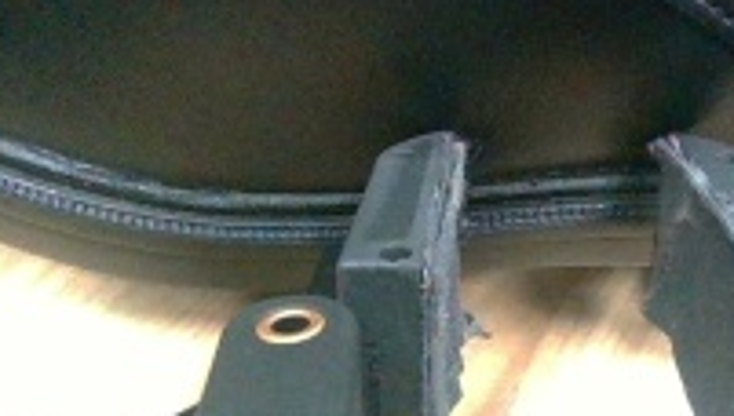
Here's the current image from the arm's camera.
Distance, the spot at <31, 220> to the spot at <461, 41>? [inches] 2.5 inches
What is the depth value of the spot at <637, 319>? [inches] 5.7 inches
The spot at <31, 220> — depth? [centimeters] 11.5 centimeters
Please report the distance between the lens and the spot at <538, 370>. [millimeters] 141 millimeters
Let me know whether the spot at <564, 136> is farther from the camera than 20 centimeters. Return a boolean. false
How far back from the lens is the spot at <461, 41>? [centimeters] 9.2 centimeters
